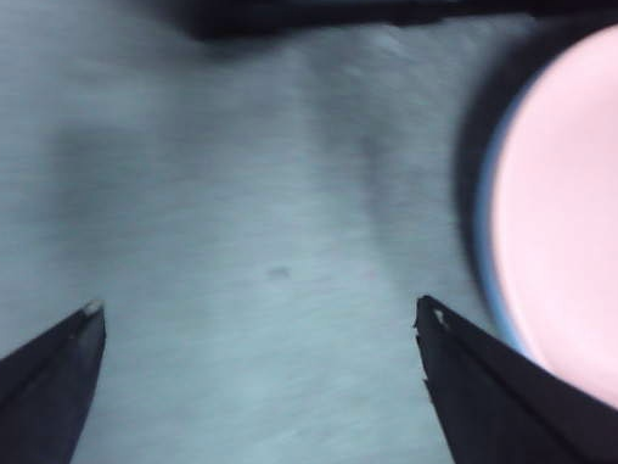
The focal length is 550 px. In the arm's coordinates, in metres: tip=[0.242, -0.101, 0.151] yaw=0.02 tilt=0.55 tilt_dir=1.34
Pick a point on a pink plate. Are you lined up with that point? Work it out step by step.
Pink plate: pixel (567, 177)
Spot straight below the gripper: (221, 298)
Offset right in the picture ≈ 0.175 m
Offset up in the picture ≈ 0.059 m
Picture right, in the arm's axes = (cos(yaw), sin(yaw)) = (cos(0.02), sin(0.02)) = (1.000, 0.020)
Picture up, in the arm's axes = (-sin(yaw), cos(yaw)) = (-0.020, 1.000)
Move = offset right × picture right + offset up × picture up = 0.175 × (1.000, 0.020) + 0.059 × (-0.020, 1.000) = (0.174, 0.062) m
New position = tip + move = (0.242, -0.101) + (0.174, 0.062) = (0.416, -0.039) m
Length of the move = √(0.174² + 0.062²) = 0.185 m
Lined up (within 0.02 m)? 0.185 ≥ 0.02, so no
